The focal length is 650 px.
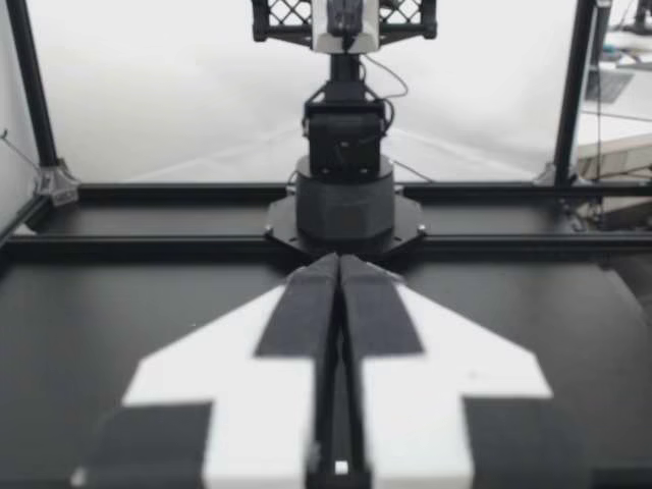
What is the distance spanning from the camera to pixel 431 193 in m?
0.94

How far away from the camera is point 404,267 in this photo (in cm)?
75.9

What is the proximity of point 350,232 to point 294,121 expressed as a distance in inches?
12.83

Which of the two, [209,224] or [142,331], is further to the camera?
[209,224]

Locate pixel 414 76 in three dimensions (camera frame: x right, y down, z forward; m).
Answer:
(0.102, -0.248, 0.979)

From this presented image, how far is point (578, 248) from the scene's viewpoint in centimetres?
79.2

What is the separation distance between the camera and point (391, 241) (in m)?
0.77

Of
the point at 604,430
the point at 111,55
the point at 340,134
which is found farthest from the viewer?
the point at 111,55

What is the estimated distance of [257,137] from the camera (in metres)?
1.02

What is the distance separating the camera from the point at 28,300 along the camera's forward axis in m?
0.71

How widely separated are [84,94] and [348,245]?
0.47m

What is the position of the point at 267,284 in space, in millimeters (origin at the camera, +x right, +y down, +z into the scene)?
(-88, 49, 731)

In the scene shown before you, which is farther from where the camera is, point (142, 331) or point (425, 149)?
point (425, 149)

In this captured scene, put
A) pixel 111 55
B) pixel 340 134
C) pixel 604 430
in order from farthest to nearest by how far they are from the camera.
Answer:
pixel 111 55 → pixel 340 134 → pixel 604 430

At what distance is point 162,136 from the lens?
99.1 cm

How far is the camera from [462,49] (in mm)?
932

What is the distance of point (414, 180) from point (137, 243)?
15.73 inches

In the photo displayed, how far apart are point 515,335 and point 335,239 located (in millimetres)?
239

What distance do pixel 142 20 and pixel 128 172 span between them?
0.23 meters

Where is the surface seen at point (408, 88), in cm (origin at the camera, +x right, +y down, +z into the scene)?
(9.4, -23.3, 98.9)

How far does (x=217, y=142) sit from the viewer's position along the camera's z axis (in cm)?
101.4

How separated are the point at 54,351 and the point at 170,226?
0.28 metres

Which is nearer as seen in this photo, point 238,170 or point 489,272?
point 489,272
